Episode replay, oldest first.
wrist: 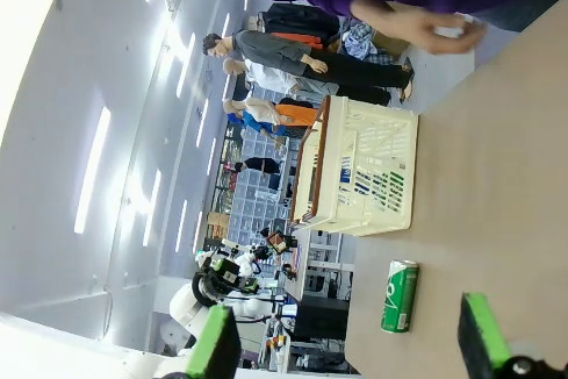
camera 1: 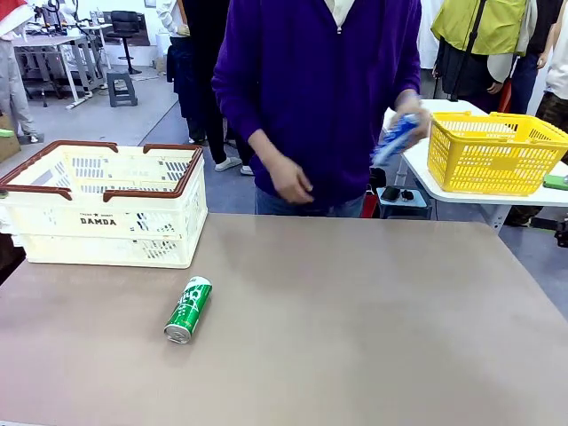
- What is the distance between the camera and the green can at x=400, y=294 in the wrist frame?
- 73.5 cm.
